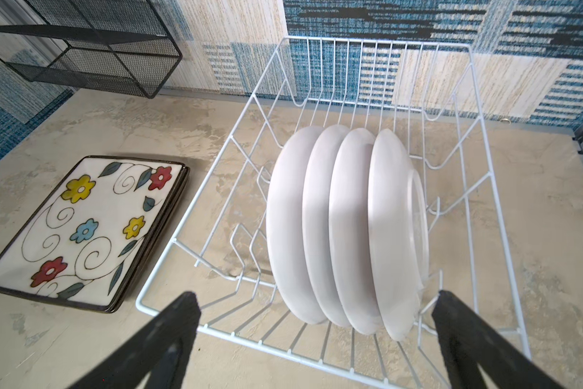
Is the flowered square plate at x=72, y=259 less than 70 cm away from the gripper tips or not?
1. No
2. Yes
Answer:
2. Yes
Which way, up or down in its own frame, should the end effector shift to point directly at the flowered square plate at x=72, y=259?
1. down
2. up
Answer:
1. down
